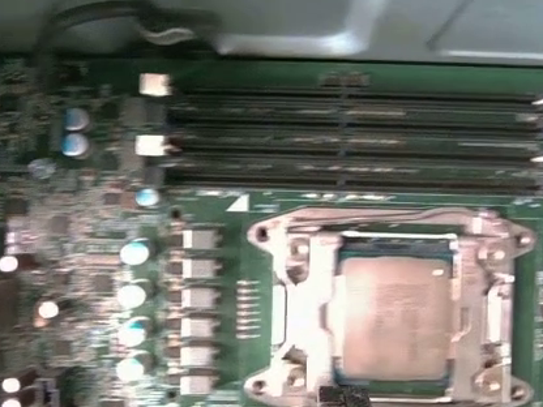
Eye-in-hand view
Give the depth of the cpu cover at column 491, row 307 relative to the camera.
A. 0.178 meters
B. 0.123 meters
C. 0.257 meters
A
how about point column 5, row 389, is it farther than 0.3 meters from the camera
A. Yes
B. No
B
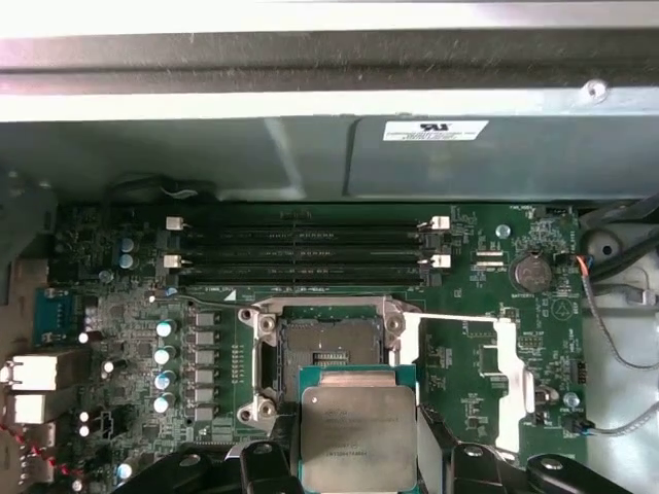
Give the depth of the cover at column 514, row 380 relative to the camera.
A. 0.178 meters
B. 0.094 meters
A
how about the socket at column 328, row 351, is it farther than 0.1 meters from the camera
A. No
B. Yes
B
